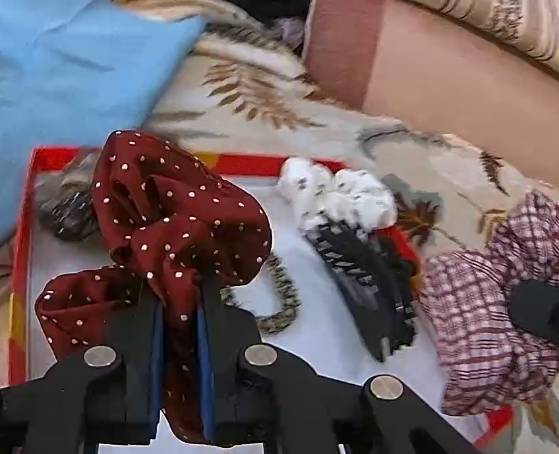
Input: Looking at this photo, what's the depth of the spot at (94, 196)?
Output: roughly 11.1 centimeters
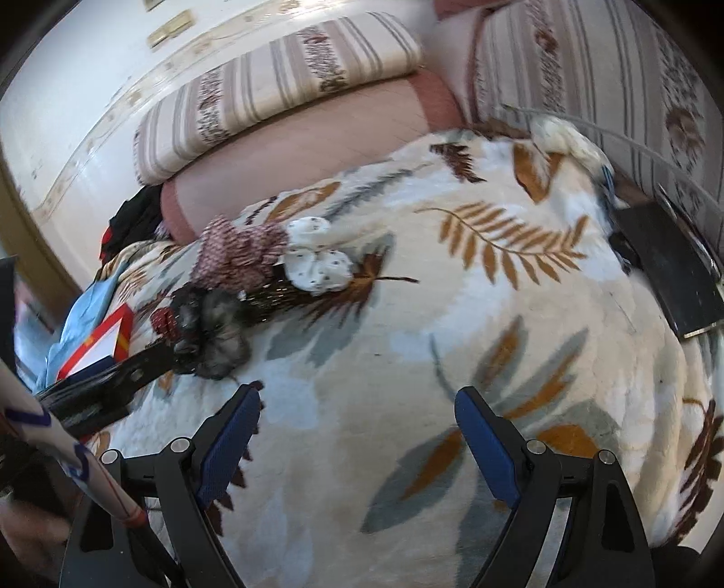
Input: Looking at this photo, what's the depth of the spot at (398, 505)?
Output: roughly 11.9 centimeters
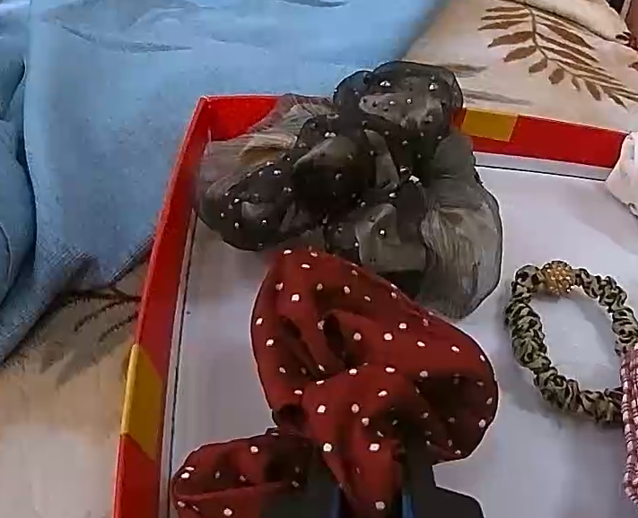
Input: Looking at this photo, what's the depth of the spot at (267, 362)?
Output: roughly 11.9 centimeters
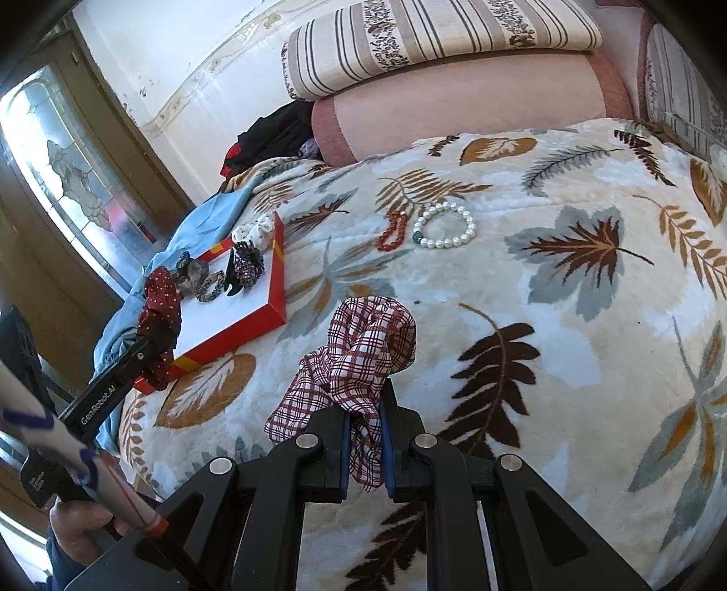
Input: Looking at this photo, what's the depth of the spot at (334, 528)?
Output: roughly 13.5 centimeters
